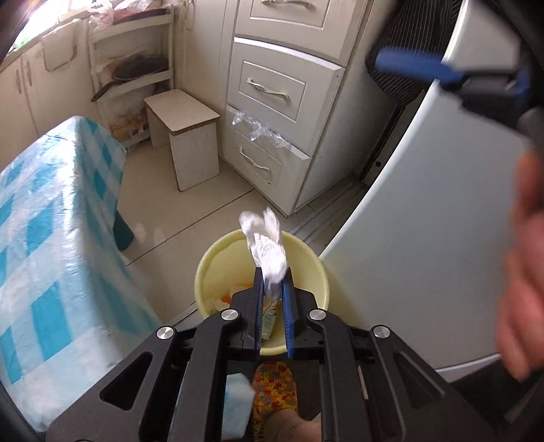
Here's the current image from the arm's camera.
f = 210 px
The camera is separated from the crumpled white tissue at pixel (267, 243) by 4.4 inches.
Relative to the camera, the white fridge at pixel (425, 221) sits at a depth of 7.7 inches.
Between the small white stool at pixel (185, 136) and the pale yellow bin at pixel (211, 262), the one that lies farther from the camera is the small white stool.
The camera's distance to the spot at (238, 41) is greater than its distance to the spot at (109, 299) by 10.3 inches.
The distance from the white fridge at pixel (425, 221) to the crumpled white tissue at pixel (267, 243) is 8.0 inches.
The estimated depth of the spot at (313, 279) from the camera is 14.4 inches.
